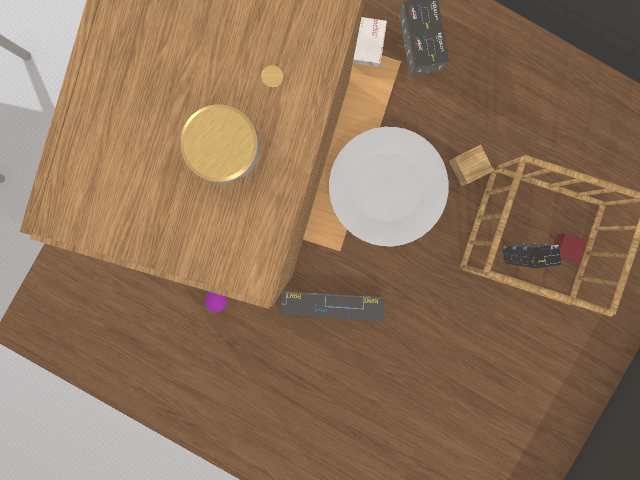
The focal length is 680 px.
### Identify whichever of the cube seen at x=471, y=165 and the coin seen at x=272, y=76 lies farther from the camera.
The cube

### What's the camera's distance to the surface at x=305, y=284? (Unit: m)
Around 1.34 m

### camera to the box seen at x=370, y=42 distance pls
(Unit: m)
Around 1.30 m

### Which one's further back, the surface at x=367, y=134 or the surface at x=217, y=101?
The surface at x=367, y=134

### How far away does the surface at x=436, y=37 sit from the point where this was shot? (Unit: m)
Around 1.26 m

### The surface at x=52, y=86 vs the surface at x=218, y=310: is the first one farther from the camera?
Yes

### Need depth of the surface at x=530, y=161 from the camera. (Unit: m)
Around 1.14 m

